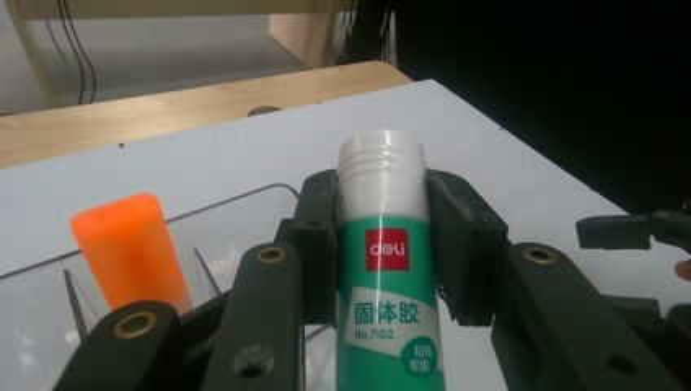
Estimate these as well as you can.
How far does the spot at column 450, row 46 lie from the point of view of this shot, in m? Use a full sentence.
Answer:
The image puts the spot at column 450, row 46 at a depth of 1.161 metres.
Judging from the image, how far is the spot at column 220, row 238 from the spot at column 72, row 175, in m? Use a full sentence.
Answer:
The actual distance between the spot at column 220, row 238 and the spot at column 72, row 175 is close to 0.191 metres.
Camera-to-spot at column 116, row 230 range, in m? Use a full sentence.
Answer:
In this image, the depth of the spot at column 116, row 230 is roughly 0.106 metres.
